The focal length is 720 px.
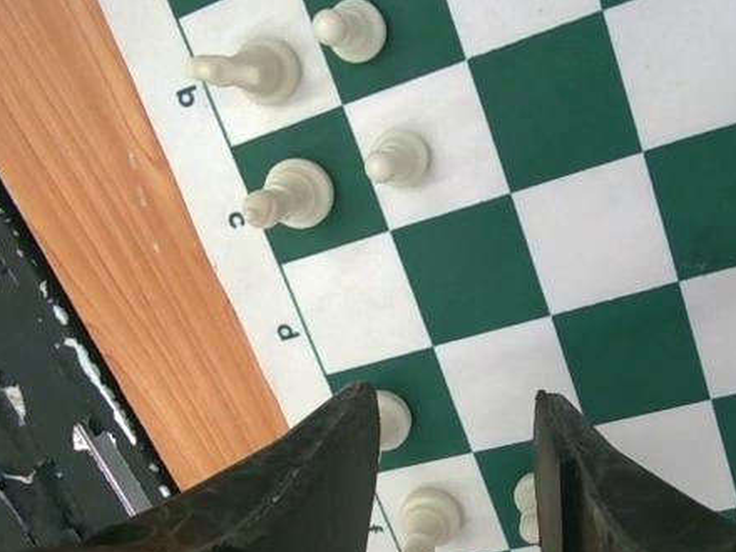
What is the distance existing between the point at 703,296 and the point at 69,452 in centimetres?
22.5

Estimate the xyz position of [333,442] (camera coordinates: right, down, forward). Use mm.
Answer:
(-5, 25, 108)

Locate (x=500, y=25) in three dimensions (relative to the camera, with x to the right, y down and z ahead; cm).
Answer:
(3.5, -6.5, 18.7)

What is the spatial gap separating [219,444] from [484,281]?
0.111 meters

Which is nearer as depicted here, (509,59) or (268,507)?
(268,507)

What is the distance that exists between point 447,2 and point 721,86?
7.4 cm

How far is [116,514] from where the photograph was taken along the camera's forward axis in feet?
0.908

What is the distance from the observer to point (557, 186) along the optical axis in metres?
0.192

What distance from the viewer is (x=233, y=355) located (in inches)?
9.49

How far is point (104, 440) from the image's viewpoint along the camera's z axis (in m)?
0.269

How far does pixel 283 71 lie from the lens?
0.667 ft

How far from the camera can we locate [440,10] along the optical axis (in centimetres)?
19.1

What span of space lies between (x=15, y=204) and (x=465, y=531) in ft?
0.588

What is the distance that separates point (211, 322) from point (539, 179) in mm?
114

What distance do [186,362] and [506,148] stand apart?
0.417 ft

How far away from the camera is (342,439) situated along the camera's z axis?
0.371 ft

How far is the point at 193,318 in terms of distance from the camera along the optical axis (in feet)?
0.794

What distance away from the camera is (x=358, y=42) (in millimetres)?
191

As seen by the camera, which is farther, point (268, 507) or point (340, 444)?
point (340, 444)

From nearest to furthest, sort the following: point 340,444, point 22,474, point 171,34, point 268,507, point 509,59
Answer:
point 268,507 < point 340,444 < point 509,59 < point 171,34 < point 22,474

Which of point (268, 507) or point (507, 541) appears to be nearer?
point (268, 507)

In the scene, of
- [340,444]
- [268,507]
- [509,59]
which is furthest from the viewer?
[509,59]

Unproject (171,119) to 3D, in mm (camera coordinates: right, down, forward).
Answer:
(-56, -45, 223)
